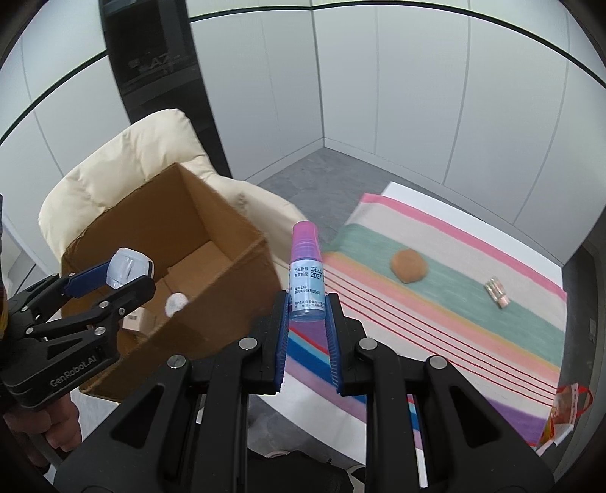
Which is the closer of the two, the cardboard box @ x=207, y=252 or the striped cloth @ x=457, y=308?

The striped cloth.

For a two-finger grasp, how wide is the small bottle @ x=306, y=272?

2 cm.

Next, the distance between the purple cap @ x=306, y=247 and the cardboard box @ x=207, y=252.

43 cm.

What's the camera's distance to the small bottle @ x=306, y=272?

12 cm.

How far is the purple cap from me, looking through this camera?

13 cm.

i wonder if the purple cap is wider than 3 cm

Nope.

